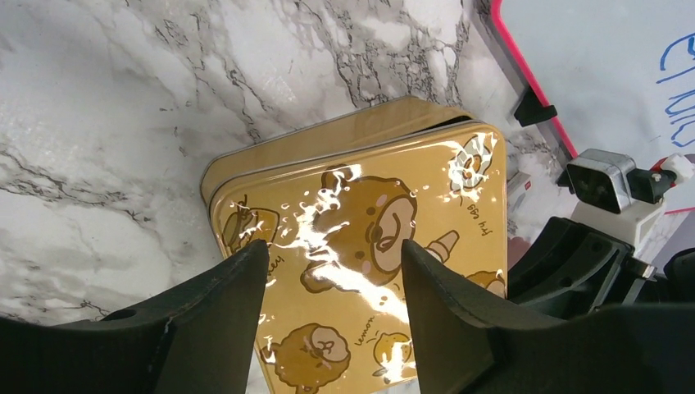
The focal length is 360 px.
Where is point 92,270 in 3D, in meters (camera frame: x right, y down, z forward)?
(-0.156, 0.042, 0.212)

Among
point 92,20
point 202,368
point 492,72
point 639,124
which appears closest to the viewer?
point 202,368

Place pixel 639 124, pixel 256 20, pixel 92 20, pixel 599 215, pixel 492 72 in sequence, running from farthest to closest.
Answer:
pixel 639 124 → pixel 492 72 → pixel 599 215 → pixel 256 20 → pixel 92 20

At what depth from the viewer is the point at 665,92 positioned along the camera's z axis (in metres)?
0.297

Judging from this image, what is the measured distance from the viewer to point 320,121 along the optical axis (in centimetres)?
24.7

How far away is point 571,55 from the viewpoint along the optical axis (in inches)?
10.86

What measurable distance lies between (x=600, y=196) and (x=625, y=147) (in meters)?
0.138

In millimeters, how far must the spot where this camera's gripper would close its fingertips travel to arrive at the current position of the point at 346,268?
72

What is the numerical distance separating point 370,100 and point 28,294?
243 mm

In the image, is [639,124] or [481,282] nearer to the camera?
[481,282]

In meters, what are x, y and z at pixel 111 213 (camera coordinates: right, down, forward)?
(-0.139, 0.007, 0.205)

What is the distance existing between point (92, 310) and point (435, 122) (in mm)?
246

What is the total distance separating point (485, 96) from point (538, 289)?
6.66 inches

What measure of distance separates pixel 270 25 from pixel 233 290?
16.7 centimetres

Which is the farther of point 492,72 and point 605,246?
point 492,72

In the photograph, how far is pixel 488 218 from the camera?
0.236 metres

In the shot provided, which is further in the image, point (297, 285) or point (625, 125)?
point (625, 125)

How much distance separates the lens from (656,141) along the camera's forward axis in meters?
0.349

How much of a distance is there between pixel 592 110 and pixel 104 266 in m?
0.406

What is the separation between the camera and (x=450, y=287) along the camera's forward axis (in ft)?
0.302

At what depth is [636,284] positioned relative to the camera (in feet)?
0.819

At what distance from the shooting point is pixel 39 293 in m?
0.204

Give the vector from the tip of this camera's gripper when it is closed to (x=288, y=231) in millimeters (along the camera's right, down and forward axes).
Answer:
(-27, -2, 48)

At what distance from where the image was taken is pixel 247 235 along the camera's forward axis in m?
0.190

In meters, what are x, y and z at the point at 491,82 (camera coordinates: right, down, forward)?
(0.125, -0.105, 0.313)

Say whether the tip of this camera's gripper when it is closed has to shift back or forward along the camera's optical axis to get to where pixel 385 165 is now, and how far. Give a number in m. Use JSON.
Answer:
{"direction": "forward", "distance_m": 0.050}

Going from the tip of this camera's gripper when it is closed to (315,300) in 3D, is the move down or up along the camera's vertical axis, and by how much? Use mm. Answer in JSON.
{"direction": "down", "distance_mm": 43}
